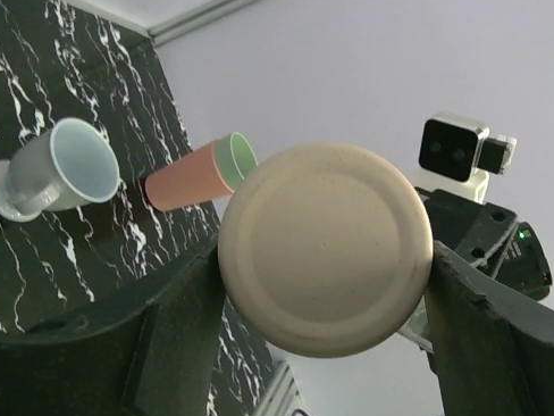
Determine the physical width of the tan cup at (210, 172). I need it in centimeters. 7.6 centimeters
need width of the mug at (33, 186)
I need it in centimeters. 7.0 centimeters
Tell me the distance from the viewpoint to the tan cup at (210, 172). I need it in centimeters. 63.8 centimeters
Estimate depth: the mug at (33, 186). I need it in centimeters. 39.9 centimeters
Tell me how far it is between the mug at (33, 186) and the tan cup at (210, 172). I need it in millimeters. 260 millimeters
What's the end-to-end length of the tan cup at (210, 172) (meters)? 0.178 meters
